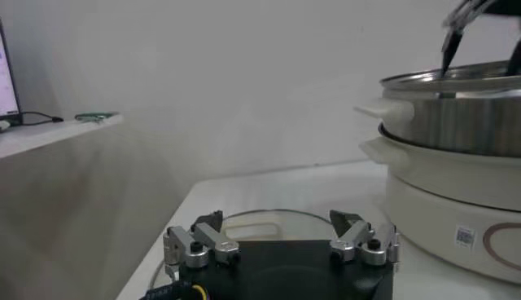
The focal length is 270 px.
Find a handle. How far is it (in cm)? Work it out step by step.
Position in the image: (384, 153)
Opposite edges: (379, 163), (390, 144)
Apparent size = √((390 - 379)² + (163 - 144)²) = 22 px
True size ≈ 2.9 cm
Depth = focal length × true size / apparent size = 270 × 2.9 / 22 = 35.6 cm
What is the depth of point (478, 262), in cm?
27.7
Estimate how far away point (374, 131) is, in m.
0.683
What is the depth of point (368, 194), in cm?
52.2
